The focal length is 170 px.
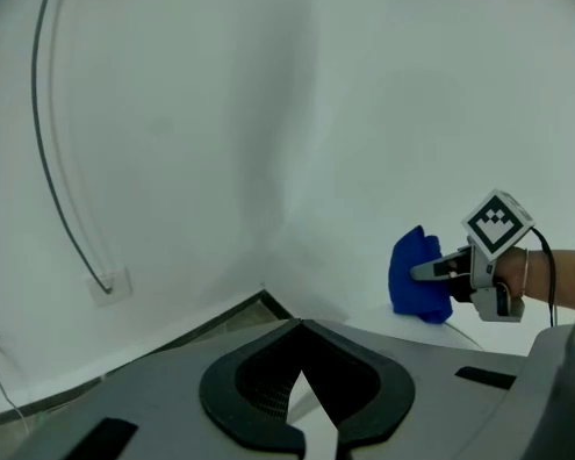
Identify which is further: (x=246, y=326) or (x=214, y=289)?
(x=246, y=326)

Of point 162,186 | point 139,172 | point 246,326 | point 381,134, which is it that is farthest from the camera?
point 246,326

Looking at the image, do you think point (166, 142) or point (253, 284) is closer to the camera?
point (166, 142)

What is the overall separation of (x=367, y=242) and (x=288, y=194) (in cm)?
29.7

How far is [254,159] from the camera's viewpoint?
0.383 meters

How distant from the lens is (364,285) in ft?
1.770

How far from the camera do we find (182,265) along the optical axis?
0.385m

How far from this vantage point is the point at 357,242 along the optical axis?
539mm

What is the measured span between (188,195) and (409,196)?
1.792ft

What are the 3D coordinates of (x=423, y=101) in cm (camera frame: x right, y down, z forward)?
(38.1, -37.3, 35.7)

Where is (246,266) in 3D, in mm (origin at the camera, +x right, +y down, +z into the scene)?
(-147, 132, 619)

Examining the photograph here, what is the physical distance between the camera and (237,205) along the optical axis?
1.385 feet

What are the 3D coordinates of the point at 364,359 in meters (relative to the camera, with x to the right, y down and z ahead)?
(0.031, 0.053, 0.057)

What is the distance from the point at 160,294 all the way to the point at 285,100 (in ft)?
1.782

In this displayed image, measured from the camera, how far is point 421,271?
0.227 meters

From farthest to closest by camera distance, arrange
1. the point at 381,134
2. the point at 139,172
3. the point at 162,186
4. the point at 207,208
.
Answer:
1. the point at 381,134
2. the point at 207,208
3. the point at 162,186
4. the point at 139,172

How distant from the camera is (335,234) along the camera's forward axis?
579mm

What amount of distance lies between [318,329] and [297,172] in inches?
20.04

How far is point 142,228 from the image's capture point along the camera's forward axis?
0.263 m

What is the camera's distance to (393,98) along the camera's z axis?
0.404 m

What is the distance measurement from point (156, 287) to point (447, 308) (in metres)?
0.570

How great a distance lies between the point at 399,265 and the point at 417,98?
1.605ft

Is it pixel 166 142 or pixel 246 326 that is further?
pixel 246 326
